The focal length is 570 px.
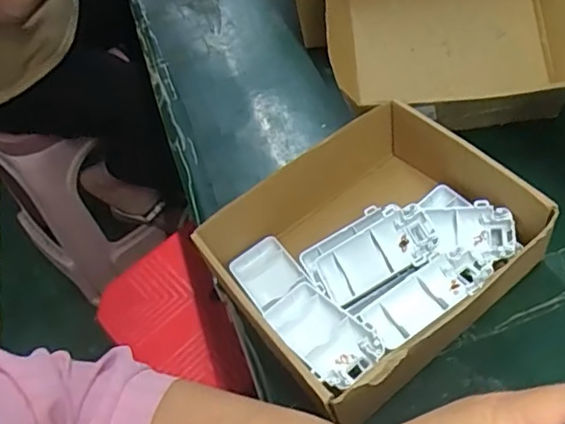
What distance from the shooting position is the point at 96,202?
130.4cm

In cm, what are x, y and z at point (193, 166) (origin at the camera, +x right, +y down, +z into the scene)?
(-8.9, -4.7, 58.9)

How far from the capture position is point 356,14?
0.580 metres

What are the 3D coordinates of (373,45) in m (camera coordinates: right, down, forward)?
(0.093, -0.171, 0.564)

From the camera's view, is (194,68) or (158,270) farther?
(158,270)

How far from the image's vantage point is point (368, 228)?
44.4 centimetres

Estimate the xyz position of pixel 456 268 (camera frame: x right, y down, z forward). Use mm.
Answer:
(130, 42, 413)

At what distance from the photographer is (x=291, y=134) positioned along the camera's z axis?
577 millimetres

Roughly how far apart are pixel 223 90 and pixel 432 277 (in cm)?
35.0

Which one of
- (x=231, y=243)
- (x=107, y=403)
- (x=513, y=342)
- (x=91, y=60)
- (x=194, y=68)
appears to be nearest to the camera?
(x=107, y=403)

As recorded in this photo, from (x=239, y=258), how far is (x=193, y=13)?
414 mm

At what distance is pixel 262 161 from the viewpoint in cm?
56.5

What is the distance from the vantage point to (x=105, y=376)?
375mm

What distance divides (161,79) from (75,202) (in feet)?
1.978

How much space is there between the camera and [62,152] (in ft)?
3.616

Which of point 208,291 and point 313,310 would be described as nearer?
point 313,310

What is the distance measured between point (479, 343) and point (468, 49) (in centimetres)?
29.8

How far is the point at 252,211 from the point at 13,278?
1368mm

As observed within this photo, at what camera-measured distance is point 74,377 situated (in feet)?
1.234

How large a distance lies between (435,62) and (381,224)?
0.207m

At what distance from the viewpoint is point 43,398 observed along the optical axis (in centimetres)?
33.9

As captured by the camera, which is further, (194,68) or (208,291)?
(208,291)

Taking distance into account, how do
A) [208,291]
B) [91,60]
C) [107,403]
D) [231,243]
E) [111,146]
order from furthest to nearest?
[111,146]
[91,60]
[208,291]
[231,243]
[107,403]
